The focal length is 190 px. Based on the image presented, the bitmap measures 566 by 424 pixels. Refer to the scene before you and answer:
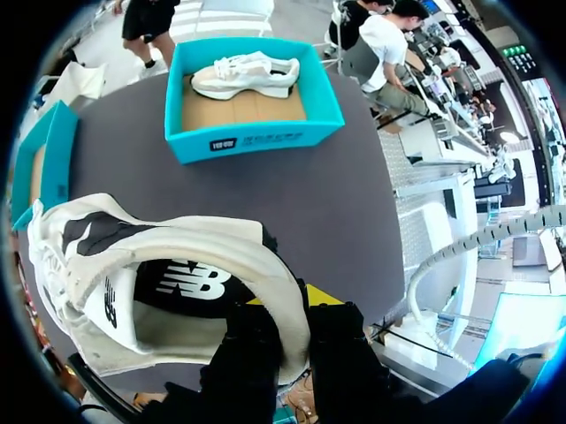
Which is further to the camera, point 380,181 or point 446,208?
point 446,208

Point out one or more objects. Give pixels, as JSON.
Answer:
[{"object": "shoe", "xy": [160, 283]}]

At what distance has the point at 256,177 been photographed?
439 millimetres

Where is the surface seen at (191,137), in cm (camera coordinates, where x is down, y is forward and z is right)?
(-13.8, 26.2, -17.9)

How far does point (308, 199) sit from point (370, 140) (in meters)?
0.358

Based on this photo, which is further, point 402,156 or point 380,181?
point 402,156

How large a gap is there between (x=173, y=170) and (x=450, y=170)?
411.1 centimetres

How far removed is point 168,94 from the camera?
0.230 metres

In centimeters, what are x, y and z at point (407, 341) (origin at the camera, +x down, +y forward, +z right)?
(114.4, 120.1, 102.5)

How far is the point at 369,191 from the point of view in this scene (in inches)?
23.01

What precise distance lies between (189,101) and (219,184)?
0.839 ft

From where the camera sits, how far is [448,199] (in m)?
2.319

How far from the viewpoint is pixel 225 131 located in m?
0.286

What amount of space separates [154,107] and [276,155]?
38.3cm

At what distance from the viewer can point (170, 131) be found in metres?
0.241

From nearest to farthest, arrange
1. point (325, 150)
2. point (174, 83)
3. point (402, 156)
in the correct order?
1. point (174, 83)
2. point (325, 150)
3. point (402, 156)

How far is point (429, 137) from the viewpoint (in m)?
1.549

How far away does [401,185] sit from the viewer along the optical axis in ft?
6.064
